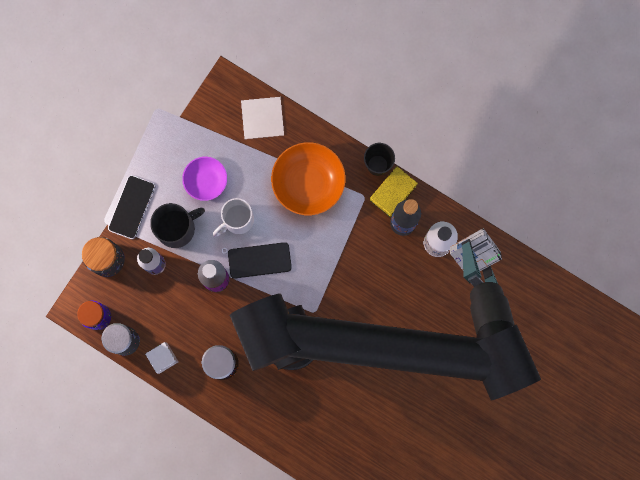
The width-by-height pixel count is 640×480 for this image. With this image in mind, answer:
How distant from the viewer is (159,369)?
2.569 m

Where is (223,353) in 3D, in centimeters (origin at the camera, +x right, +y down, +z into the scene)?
(-21.2, 24.9, 251.5)

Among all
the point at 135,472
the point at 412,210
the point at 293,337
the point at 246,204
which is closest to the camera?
the point at 293,337

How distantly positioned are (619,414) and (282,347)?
97.5cm

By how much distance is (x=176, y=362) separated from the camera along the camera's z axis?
8.538 feet

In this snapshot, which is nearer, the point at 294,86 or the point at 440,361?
the point at 440,361

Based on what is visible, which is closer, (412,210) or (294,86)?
(412,210)

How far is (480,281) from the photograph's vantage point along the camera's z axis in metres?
2.213

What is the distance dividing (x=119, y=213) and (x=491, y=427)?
0.985m

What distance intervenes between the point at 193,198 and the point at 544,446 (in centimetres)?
98.4

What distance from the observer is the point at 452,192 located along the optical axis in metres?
3.568

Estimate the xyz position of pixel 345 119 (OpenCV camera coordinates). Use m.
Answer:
(0.080, -0.378, 3.601)

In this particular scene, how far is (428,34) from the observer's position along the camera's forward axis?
3.640 m

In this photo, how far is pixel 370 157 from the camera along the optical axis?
267.3cm

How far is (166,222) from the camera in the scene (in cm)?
266.0

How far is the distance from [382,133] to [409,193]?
97.5 centimetres

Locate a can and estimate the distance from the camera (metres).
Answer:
(120, 339), 2.507 metres

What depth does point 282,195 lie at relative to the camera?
2.650 meters
